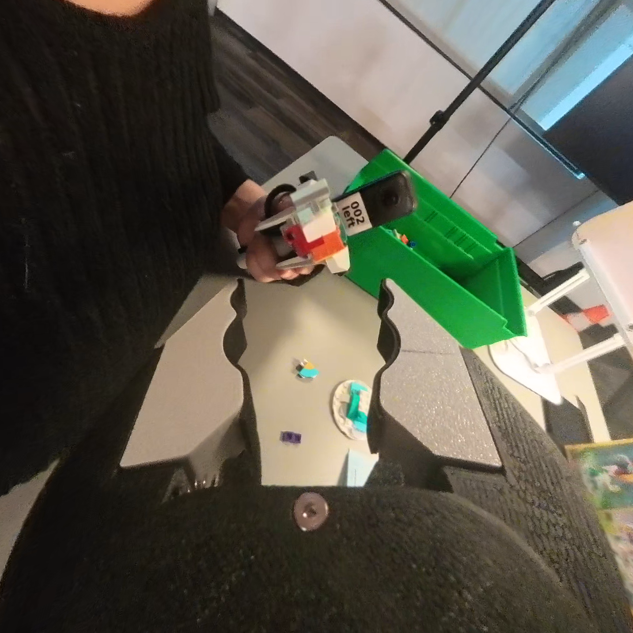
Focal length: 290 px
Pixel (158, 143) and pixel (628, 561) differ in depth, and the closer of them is pixel (158, 143).
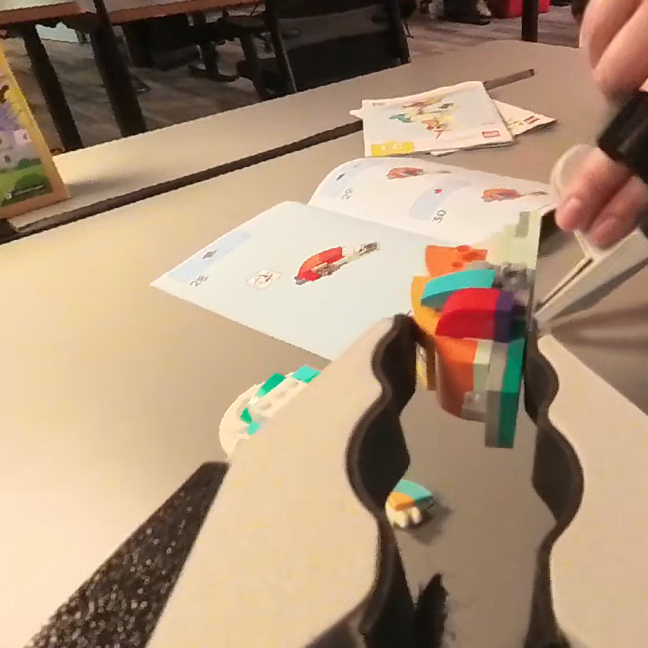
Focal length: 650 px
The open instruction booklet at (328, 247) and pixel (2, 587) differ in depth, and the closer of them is pixel (2, 587).
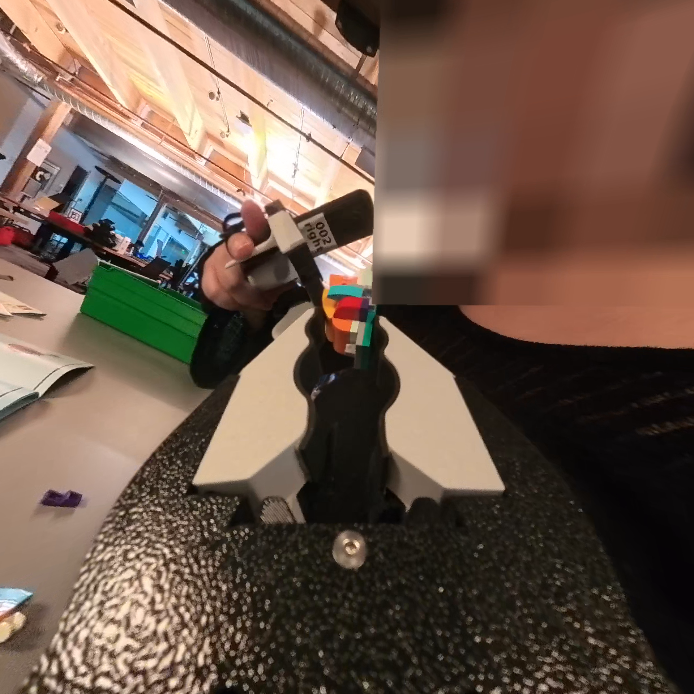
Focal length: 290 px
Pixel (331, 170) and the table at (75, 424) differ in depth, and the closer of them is the table at (75, 424).
